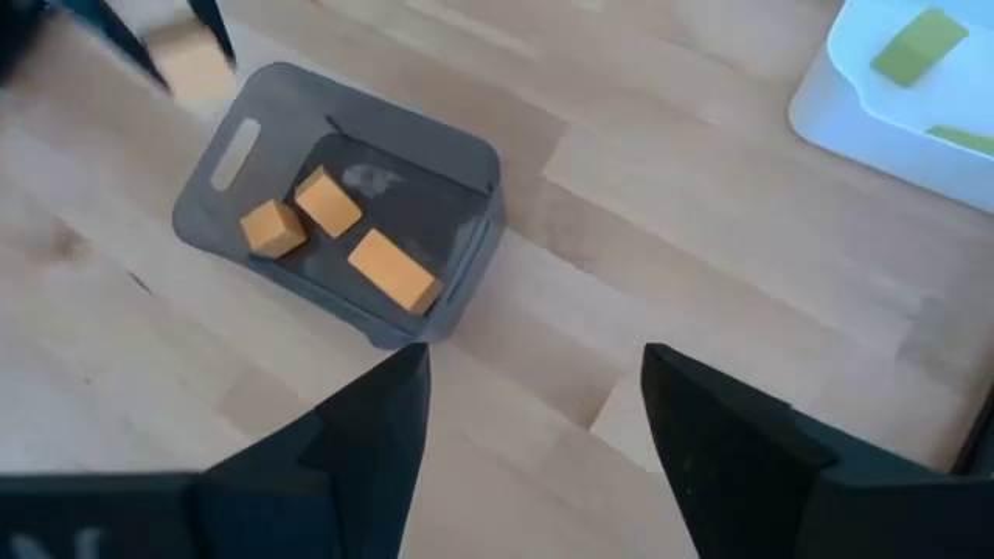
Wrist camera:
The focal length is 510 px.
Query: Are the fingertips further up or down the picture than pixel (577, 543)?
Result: Up
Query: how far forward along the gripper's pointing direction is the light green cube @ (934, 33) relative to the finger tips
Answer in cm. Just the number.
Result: 26.0
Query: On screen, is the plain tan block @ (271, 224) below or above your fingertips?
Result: Above
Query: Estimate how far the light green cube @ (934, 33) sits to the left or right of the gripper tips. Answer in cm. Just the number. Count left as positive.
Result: -27.1
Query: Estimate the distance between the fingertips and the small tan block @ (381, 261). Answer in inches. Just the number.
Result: 10.1
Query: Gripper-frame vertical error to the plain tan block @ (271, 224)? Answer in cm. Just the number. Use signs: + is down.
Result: 3.6
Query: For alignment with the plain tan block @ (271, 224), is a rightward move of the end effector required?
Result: No
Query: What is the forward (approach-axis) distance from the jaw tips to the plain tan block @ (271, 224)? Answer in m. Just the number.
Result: 0.268
